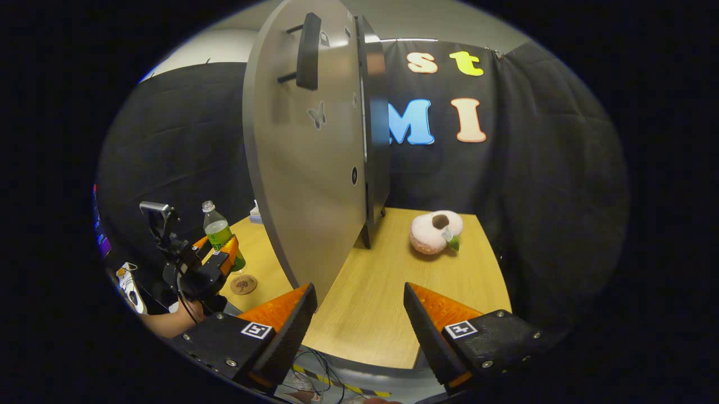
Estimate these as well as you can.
<question>Give me the direct distance from the wooden table at x=382, y=292 to pixel x=308, y=217. A rough figure will do.</question>
<answer>Just about 30 cm.</answer>
<question>please estimate depth for the plush pink donut at x=435, y=232
A rough figure will do.</question>
<answer>Somewhere near 48 cm.</answer>
<question>which is deeper pixel x=393, y=218 or the wooden table at x=382, y=292</question>
<answer>Probably pixel x=393, y=218.</answer>
<question>Give me the range from the camera to the open cabinet door at x=306, y=180. A rough figure will do.</question>
<answer>The camera is 21 cm from the open cabinet door at x=306, y=180.</answer>
<question>Estimate the distance between the camera and pixel x=267, y=118. A rough figure will do.</question>
<answer>It's 13 cm away.</answer>
<question>Would you say the coaster at x=244, y=284 sits under 24 cm away from the camera?</question>
<answer>No</answer>
<question>How much extra depth does pixel x=450, y=95 have over pixel x=355, y=280? A rough figure will do.</question>
<answer>About 25 cm.</answer>
<question>How far does pixel x=281, y=88 lie from the point of view of this shot? A rough figure will do.</question>
<answer>Estimated at 13 cm.</answer>
